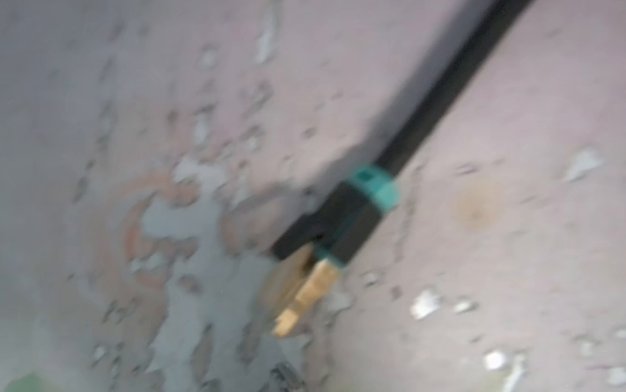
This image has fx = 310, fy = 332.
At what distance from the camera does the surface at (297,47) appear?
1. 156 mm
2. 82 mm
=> 2
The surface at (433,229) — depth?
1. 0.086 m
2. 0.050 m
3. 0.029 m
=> 1
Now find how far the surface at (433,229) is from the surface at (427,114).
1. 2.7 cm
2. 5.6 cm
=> 1
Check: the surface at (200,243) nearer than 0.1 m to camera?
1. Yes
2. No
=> 1
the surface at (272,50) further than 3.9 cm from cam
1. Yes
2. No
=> 1
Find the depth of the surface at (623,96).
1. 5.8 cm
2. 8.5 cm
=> 2
